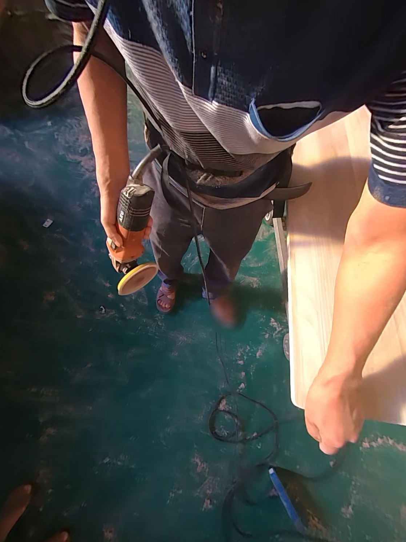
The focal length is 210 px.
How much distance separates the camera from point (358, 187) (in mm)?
633

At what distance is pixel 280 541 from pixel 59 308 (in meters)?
1.468

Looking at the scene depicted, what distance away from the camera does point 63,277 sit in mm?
1311

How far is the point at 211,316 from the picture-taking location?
1.228 meters

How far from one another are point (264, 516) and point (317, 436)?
0.886 m

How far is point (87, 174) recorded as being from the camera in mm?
1673

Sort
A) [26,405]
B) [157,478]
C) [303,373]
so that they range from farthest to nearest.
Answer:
[26,405], [157,478], [303,373]

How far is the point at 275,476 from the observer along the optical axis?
0.912 m

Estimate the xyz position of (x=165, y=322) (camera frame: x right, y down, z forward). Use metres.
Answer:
(-0.212, 0.291, 1.209)

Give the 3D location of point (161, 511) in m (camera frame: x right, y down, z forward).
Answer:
(-0.170, 0.995, 0.881)

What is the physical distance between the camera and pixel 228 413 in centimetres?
103.1

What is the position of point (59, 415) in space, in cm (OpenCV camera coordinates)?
(-69.0, 69.5, 102.7)

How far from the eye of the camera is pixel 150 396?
1053mm

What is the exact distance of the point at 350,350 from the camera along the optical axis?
311 millimetres

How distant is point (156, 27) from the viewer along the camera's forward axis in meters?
0.207

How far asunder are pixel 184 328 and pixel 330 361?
93.9 cm

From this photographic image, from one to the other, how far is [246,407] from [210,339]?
1.183ft

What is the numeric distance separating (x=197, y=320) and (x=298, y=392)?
0.852m

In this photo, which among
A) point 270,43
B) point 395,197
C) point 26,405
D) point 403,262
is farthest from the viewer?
point 26,405

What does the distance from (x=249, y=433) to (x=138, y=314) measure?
0.808 meters

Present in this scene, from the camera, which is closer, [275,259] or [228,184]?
[228,184]

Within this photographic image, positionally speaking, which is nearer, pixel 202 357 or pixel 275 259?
pixel 202 357

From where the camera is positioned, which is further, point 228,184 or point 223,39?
point 228,184
